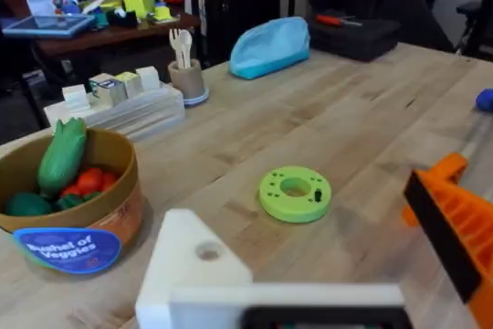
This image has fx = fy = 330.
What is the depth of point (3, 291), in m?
0.32
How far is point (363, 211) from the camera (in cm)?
40.3
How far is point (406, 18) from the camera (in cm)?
165.4
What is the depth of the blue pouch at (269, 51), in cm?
67.4
